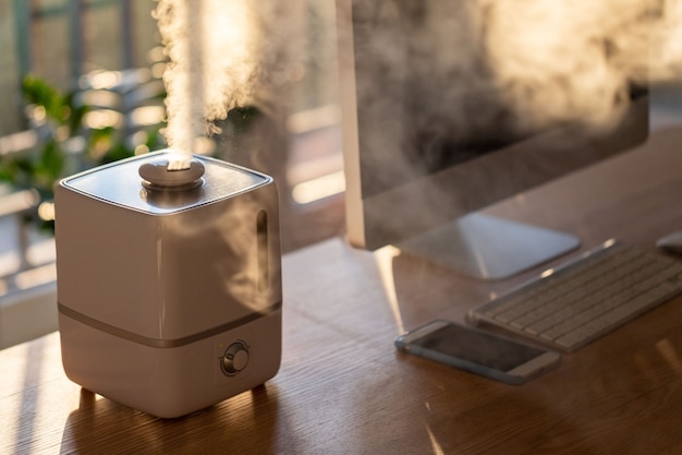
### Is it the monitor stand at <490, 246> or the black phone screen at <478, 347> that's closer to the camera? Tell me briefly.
I'd say the black phone screen.

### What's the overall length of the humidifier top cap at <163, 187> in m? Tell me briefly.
It's about 0.16 m long.

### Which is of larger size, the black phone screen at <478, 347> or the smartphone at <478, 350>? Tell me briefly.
the smartphone

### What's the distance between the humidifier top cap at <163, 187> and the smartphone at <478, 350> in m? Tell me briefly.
Somewhere around 0.30 m.

